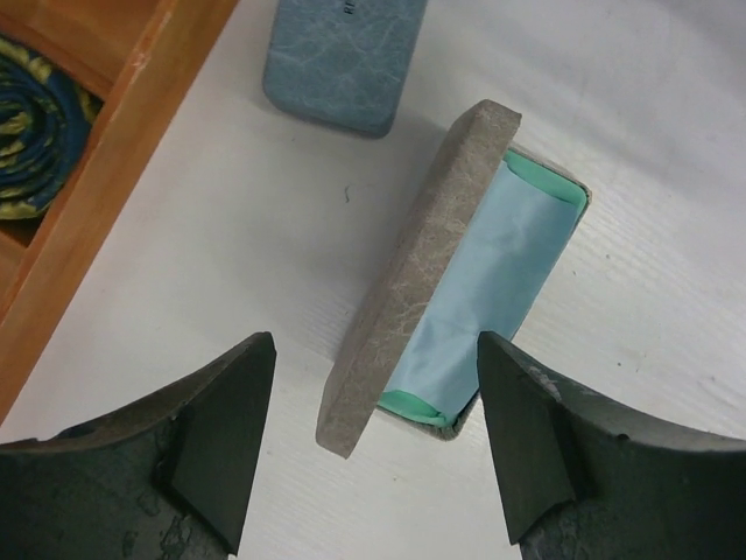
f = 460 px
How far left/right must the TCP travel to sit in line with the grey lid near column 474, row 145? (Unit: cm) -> Right: 3.8 cm
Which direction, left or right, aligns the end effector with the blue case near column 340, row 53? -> Left
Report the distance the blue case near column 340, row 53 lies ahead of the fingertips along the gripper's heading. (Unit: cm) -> 13.4 cm
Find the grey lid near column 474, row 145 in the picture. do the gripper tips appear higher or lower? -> Lower
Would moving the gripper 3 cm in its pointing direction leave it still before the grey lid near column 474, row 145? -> Yep
